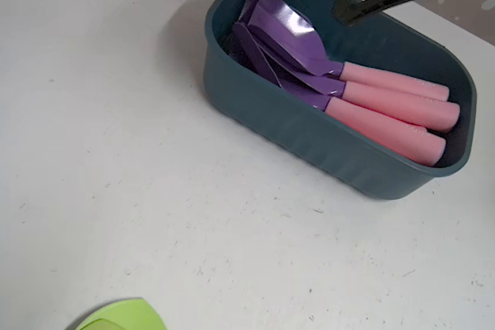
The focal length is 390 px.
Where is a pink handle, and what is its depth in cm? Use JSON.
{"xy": [418, 145], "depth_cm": 33.4}
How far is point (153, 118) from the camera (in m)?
0.349
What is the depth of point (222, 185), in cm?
33.3
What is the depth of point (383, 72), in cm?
36.9
